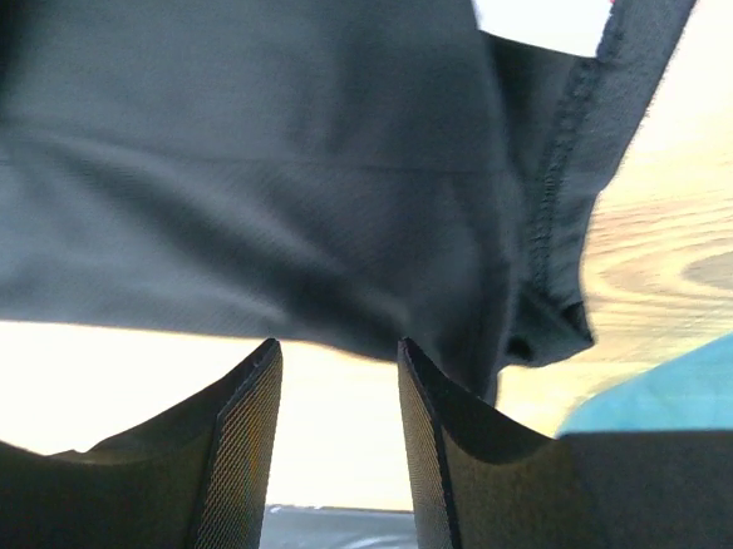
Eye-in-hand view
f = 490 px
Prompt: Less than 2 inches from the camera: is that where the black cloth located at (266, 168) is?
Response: no

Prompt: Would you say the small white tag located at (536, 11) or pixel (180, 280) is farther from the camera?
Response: Pixel (180, 280) is more distant.

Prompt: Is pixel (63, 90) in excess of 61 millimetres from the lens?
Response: yes

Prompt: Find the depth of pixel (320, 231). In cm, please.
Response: About 13.6 centimetres.

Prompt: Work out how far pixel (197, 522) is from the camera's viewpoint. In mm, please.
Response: Approximately 72 millimetres.

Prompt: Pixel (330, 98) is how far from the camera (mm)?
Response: About 109 millimetres from the camera.

